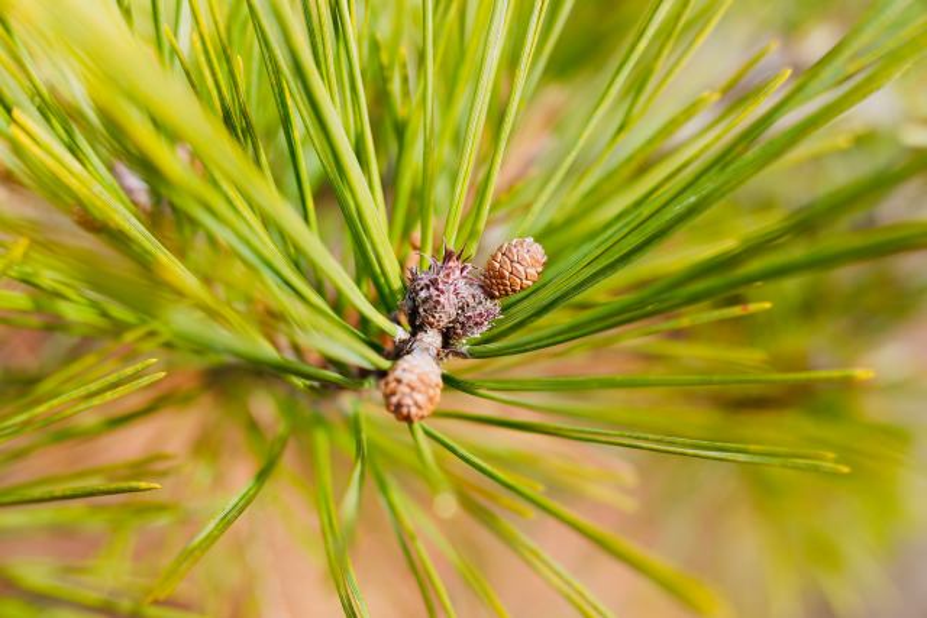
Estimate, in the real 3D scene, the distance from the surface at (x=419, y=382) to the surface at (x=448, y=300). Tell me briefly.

Close to 1.7 centimetres.

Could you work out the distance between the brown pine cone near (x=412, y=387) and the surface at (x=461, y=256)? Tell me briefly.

About 2.9 centimetres.

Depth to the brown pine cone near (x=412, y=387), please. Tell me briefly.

Approximately 13.1 centimetres.

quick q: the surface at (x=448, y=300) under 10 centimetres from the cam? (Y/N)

N.

